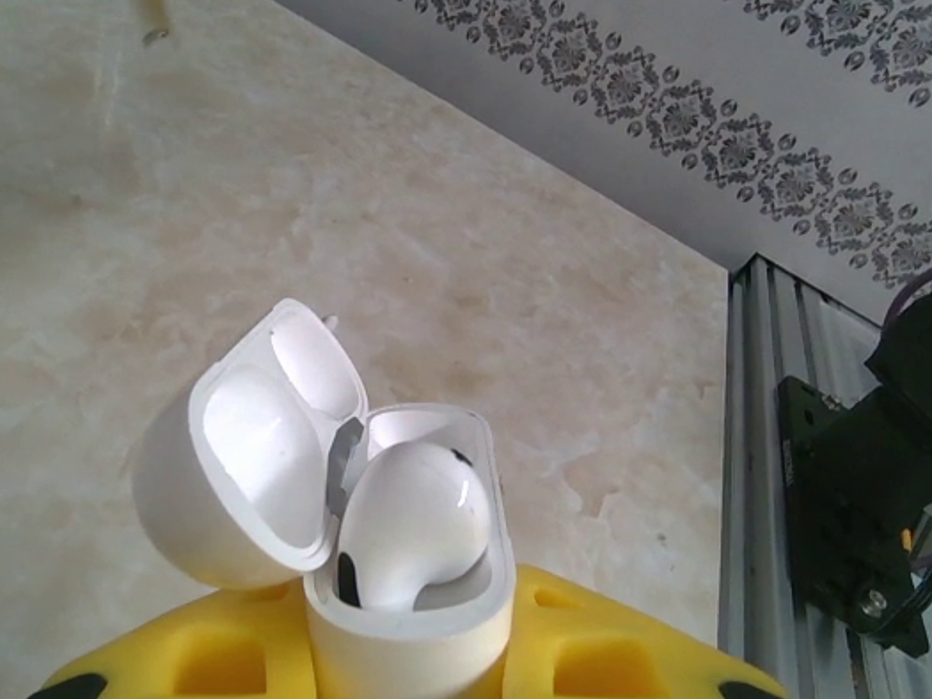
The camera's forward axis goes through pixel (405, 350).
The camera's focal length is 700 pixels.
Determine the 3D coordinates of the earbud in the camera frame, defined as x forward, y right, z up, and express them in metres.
(0.067, 0.001, -0.016)
